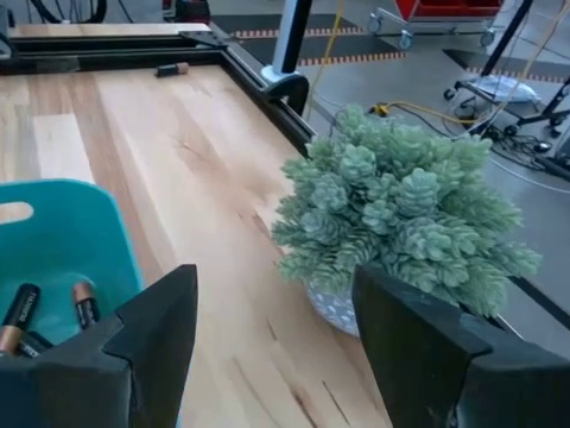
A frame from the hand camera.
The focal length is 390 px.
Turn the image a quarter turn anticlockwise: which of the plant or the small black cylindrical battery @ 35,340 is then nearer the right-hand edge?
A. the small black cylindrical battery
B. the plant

A

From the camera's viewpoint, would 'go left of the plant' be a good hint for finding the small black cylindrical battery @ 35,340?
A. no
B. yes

B

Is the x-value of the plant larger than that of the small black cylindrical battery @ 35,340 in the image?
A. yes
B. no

A

